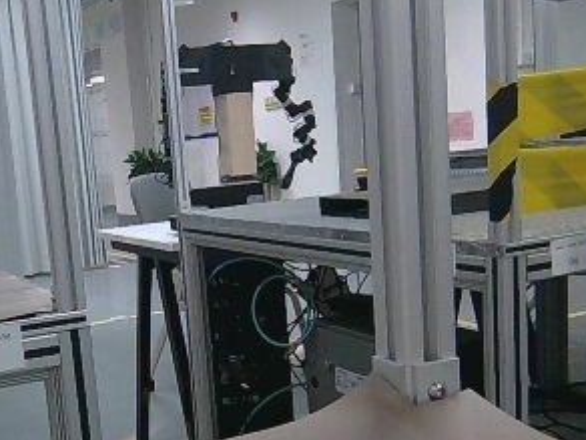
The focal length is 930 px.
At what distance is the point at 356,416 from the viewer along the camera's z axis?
0.495 metres

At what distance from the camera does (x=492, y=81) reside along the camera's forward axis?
4.532ft

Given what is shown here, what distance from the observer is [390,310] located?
507mm

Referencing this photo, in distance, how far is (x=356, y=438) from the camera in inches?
18.37

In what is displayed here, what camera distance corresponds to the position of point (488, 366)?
1.398 metres

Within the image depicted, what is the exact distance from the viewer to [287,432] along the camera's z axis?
48.1 centimetres

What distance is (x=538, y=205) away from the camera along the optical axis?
4.606 feet

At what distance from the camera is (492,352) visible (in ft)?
4.540

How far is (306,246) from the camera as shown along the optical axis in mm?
1796
